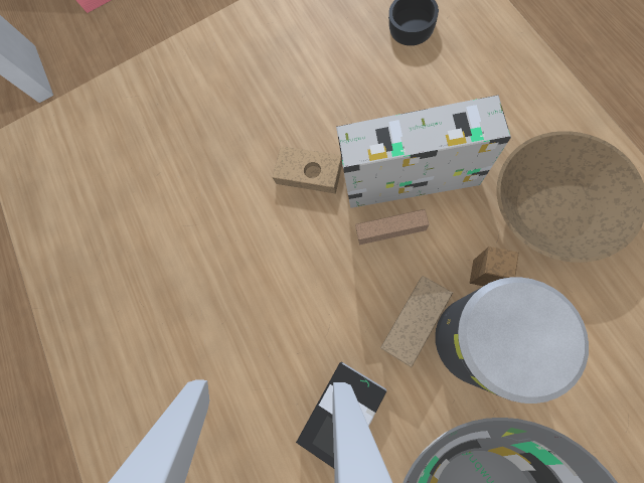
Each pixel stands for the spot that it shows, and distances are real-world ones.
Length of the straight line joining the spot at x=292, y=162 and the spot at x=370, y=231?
Approximately 10 cm
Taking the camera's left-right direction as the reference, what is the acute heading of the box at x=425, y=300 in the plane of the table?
Approximately 58 degrees
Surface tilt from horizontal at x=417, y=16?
Approximately 0 degrees
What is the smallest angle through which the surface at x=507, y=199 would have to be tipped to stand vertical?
Approximately 39 degrees
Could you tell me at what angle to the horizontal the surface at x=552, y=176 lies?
Approximately 1 degree
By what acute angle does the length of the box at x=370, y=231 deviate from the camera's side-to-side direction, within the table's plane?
Approximately 11 degrees
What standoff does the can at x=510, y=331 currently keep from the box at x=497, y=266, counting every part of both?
Approximately 1 cm
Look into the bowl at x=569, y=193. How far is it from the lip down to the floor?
Approximately 3 cm
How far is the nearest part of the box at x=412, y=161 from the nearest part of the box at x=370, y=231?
Approximately 2 cm
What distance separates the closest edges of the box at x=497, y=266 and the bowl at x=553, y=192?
Approximately 2 cm
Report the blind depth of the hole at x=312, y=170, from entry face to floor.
Approximately 1 cm
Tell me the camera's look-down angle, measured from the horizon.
Approximately 74 degrees
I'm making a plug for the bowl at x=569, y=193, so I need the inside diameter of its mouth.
Approximately 11 cm
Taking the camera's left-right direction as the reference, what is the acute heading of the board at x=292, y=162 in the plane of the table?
Approximately 13 degrees
